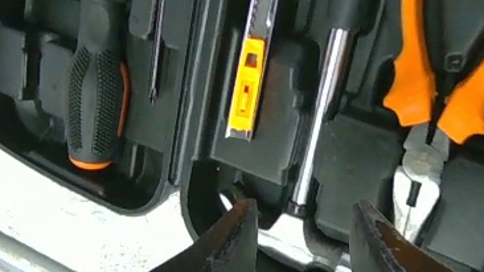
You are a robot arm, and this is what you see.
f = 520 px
Relative to my fingers, the stubby screwdriver @ (98, 77) is on my left.
The distance from the camera to the stubby screwdriver @ (98, 77) is 24.9 centimetres.
